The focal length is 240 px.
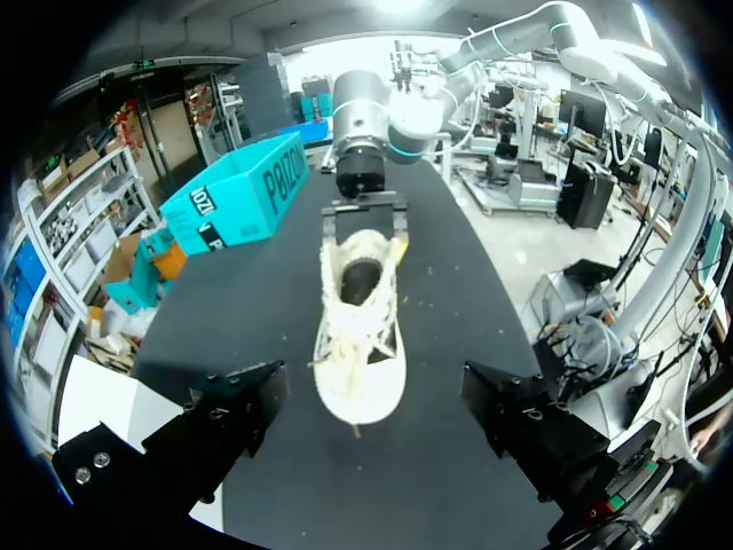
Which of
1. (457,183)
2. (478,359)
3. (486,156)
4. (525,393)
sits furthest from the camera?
(486,156)

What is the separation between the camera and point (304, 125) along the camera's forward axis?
1.270 m

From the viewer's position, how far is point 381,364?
0.217 meters

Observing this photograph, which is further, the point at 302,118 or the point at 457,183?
the point at 457,183

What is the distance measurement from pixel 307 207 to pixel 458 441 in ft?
1.813

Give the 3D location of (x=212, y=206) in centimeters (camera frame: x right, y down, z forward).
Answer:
(-33.6, -15.6, 40.7)

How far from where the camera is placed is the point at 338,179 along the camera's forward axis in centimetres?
31.1

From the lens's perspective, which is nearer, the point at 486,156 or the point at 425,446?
the point at 425,446

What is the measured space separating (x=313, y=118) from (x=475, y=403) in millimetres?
2032

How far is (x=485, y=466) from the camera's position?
0.553ft

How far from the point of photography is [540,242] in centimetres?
148.8

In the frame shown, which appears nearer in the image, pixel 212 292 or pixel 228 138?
pixel 212 292

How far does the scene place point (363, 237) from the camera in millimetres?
358

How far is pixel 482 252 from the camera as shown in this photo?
0.383 meters

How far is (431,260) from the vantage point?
1.244 ft

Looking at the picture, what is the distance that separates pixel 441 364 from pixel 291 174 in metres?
0.586

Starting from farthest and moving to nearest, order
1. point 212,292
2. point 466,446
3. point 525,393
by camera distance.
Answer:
point 212,292
point 466,446
point 525,393

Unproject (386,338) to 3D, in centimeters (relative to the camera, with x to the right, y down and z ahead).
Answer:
(1.2, 5.4, 22.6)

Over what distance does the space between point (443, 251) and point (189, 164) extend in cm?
382.9

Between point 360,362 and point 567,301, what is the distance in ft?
3.227

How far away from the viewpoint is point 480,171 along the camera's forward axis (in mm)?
2238

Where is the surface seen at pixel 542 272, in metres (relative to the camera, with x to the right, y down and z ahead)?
(1.086, -0.062, 1.286)

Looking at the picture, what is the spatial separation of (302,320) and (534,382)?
0.981 feet
